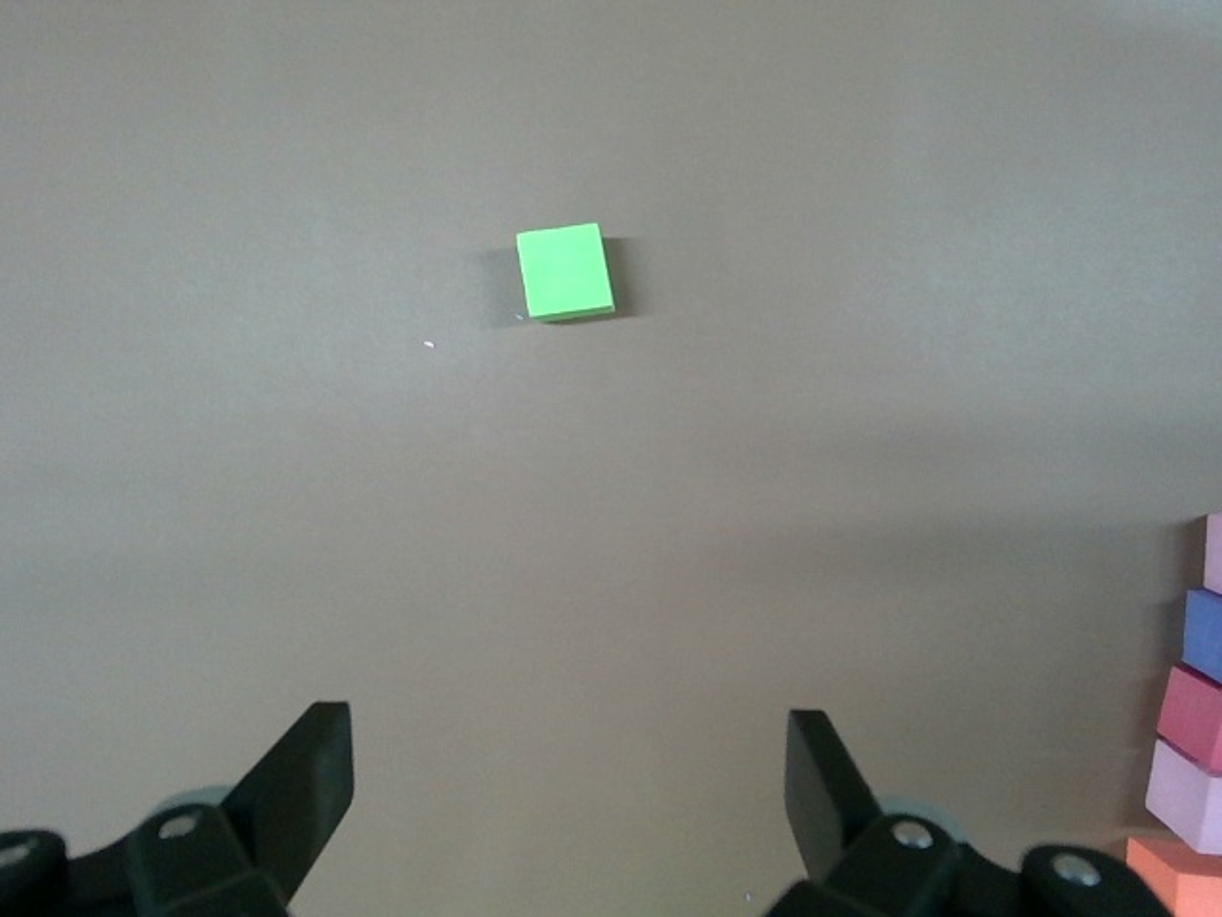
### If a laser pointer held at the pink block at pixel column 1186, row 793 put its dot on the green block at pixel column 566, row 281, in which direction across the image was it shining, right or left?
(A) right (B) left
B

### With sorted(objs, key=lambda o: -o.x), would the orange block at pixel column 1186, row 877 appear before or after a detection at the image's centre column?
(A) after (B) before
B

### If the camera wanted to lean toward the orange block at pixel column 1186, row 877, which way would it lean, right or left?
(A) right (B) left
A

